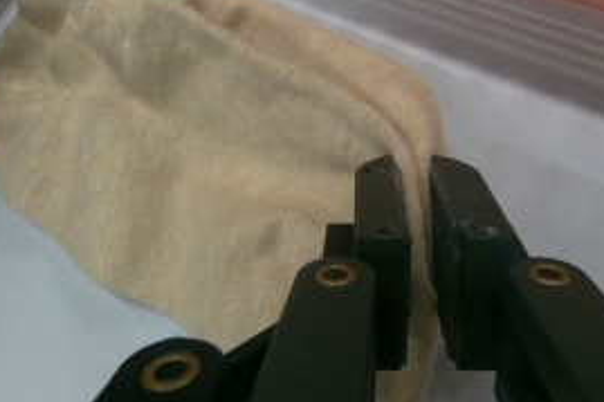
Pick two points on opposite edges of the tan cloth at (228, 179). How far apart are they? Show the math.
Actual size ≈ 8.3 cm
Edge pixels: (165, 310), (305, 22)
Apparent size = √((305 - 165)² + (310 - 22)²) = 320 px
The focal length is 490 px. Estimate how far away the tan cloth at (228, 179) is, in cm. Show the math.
Depth = focal length × actual size / apparent size = 490 × 8.3 / 320 = 12.7 cm
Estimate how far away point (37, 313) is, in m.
0.15
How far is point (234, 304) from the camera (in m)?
0.10
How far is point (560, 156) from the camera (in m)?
0.12
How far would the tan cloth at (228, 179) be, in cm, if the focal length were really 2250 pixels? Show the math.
Depth = focal length × actual size / apparent size = 2250 × 8.3 / 320 = 58.4 cm
